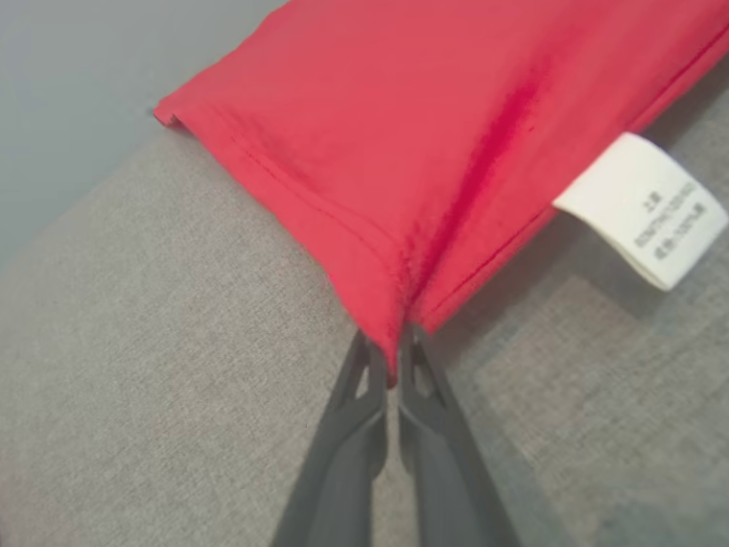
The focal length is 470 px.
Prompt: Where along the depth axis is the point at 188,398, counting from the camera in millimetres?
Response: ~163 millimeters

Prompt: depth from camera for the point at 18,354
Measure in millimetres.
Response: ~231 millimeters

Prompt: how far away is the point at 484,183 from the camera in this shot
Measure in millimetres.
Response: ~133 millimeters

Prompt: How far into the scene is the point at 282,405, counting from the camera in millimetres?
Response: ~145 millimeters

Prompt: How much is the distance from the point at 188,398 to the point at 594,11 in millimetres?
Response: ~181 millimeters

